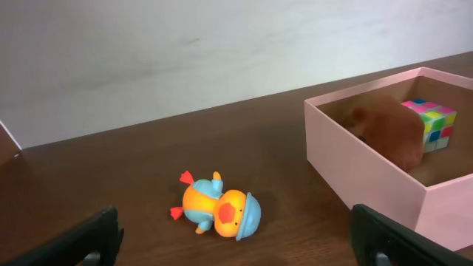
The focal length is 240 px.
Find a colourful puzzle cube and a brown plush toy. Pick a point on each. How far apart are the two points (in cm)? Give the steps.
Colourful puzzle cube: pixel (437, 114), depth: about 30.9 cm
Brown plush toy: pixel (386, 125), depth: about 28.0 cm
Offset across the image: about 8.6 cm
Depth offset = 30.9 - 28.0 = 2.9 cm
Total distance = sqrt(offset across the image^2 + depth offset^2) = sqrt(8.6^2 + 2.9^2) = 9.1 cm
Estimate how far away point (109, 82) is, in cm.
56.0
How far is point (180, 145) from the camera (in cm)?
48.3
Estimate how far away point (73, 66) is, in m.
0.536
